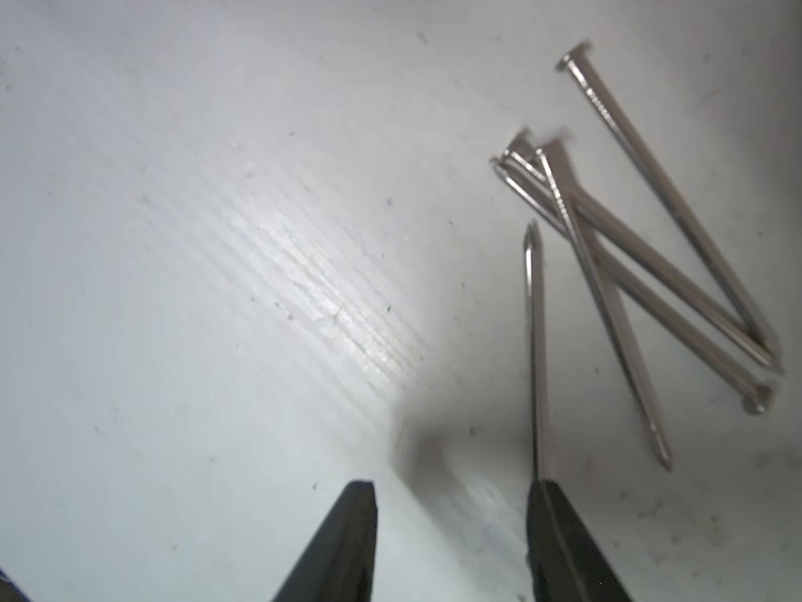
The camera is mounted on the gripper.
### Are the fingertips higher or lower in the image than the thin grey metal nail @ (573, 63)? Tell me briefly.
In the image, the fingertips appear lower than the thin grey metal nail @ (573, 63).

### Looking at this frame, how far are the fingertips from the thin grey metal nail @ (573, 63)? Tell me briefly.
Close to 90mm.

